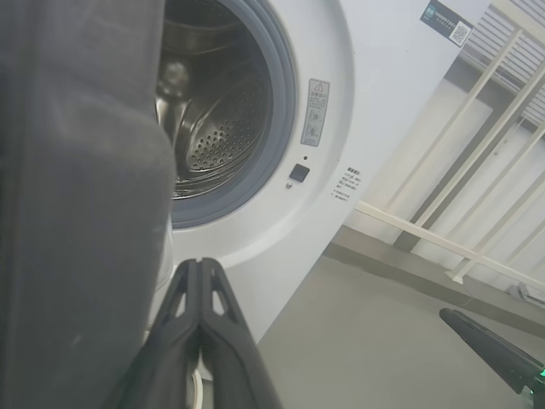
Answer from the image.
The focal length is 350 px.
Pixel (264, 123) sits 47 cm from the camera.
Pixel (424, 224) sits 160 cm from the camera.
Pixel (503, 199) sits 160 cm from the camera.
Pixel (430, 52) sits 43 cm from the camera.
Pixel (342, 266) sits 131 cm from the camera.
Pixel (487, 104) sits 140 cm from the camera.
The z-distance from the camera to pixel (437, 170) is 150 cm.
